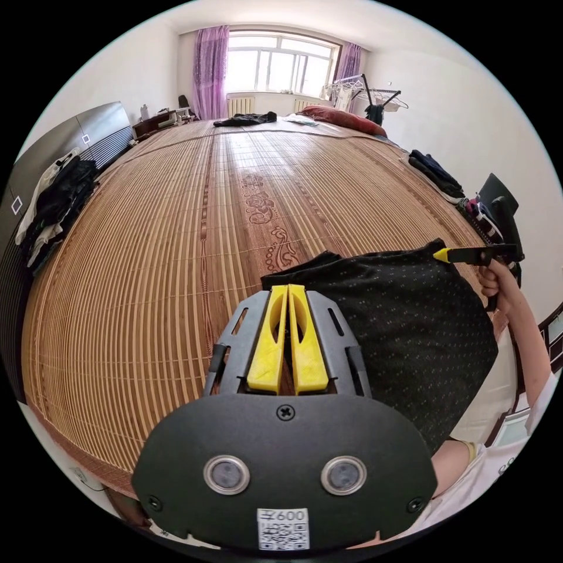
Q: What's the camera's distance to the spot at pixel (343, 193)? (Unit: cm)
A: The depth is 38.7 centimetres.
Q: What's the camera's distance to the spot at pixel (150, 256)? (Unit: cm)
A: The depth is 23.3 centimetres.
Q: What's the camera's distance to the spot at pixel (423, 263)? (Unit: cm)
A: The depth is 27.3 centimetres.
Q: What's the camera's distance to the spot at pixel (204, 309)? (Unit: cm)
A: The depth is 20.3 centimetres.
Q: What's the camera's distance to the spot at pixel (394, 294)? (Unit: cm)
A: The depth is 22.1 centimetres.
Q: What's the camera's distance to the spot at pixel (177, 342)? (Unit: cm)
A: The depth is 17.6 centimetres.
